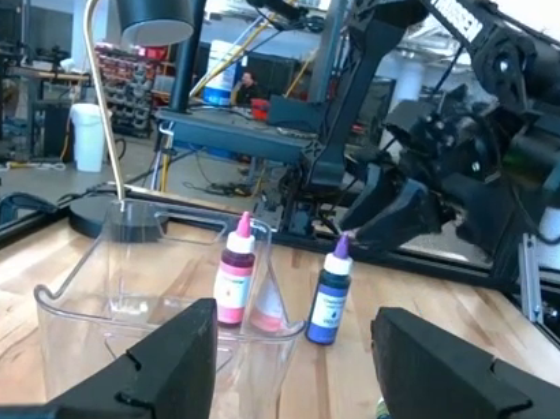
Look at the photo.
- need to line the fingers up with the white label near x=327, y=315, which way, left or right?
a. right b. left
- a
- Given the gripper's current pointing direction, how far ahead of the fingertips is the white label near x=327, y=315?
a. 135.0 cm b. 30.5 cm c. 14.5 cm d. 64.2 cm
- b
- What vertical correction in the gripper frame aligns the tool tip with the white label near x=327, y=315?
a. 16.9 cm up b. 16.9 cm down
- b
